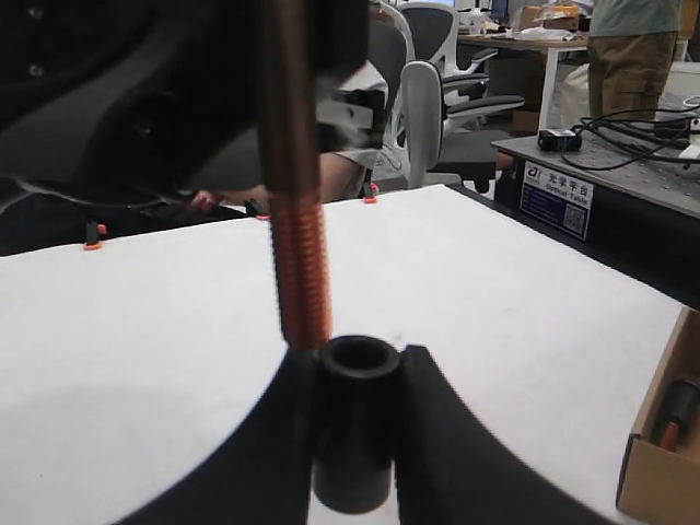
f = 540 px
Now find how far the spot at (x=611, y=411) is from the short black cylindrical sleeve at pixel (x=354, y=428). Reply in plain English.
The segment joining the short black cylindrical sleeve at pixel (x=354, y=428) and the spot at (x=611, y=411) has a length of 29.9 centimeters.

I'd like the distance from the camera to the short black cylindrical sleeve at pixel (x=354, y=428). Reply in plain English.
The camera's distance to the short black cylindrical sleeve at pixel (x=354, y=428) comes out to 10.5 centimeters.

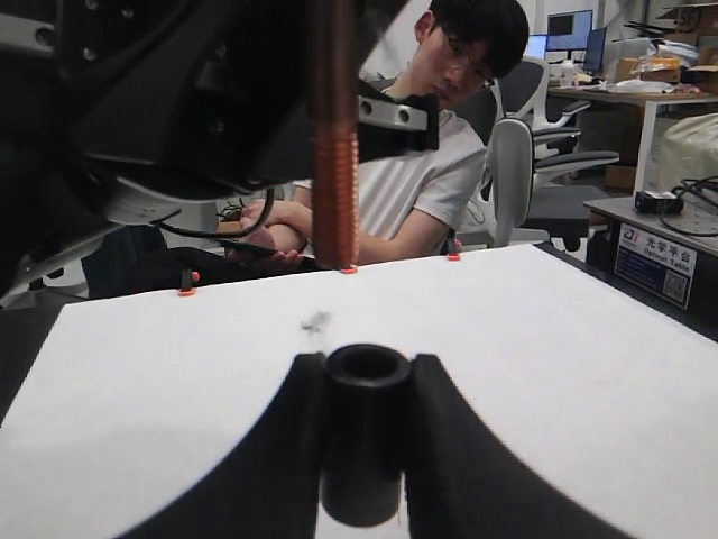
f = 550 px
Now find how far the spot at (x=497, y=394) is from the spot at (x=103, y=120). Reply in plain English.
The segment joining the spot at (x=103, y=120) and the spot at (x=497, y=394) has a length of 38.6 centimeters.

I'd like the distance from the camera to the spot at (x=497, y=394). Reply in plain English.
The camera's distance to the spot at (x=497, y=394) comes out to 43.5 centimeters.

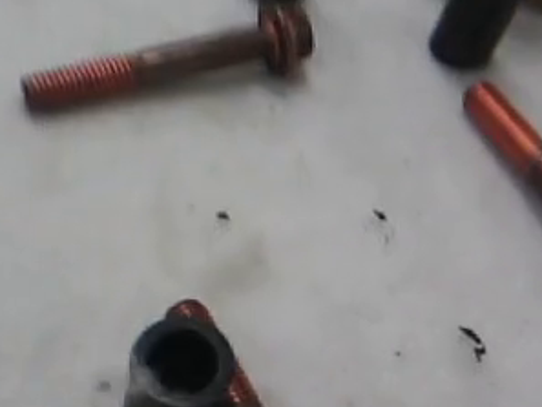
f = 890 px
Now find how far the spot at (x=13, y=70) is from the spot at (x=198, y=369). Reply in plain English.
The segment joining the spot at (x=198, y=369) and the spot at (x=13, y=70) has a length of 10.6 centimeters.

I'd like the distance from the camera to the spot at (x=376, y=318). Reply in plain English.
The camera's distance to the spot at (x=376, y=318) comes out to 19.8 centimeters.

